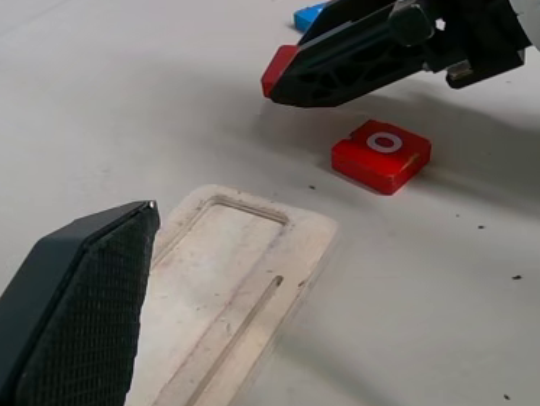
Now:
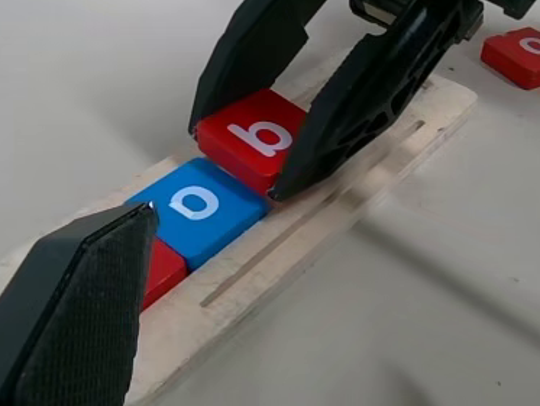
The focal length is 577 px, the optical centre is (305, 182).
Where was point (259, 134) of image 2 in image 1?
hidden
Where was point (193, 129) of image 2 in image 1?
hidden
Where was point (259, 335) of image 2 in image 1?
out of view
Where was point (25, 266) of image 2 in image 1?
on the gripper
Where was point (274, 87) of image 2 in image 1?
hidden
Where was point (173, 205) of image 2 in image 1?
out of view
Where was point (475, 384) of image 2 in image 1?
out of view
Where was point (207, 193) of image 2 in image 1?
out of view
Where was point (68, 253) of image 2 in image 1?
on the gripper
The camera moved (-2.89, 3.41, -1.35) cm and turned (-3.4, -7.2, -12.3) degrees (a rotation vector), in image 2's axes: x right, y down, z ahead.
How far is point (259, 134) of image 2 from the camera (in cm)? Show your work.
In image 1: hidden, so can't triangulate
Depth ~ 17.5 cm
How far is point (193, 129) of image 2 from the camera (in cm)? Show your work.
In image 1: hidden, so can't triangulate
Depth ~ 17.9 cm
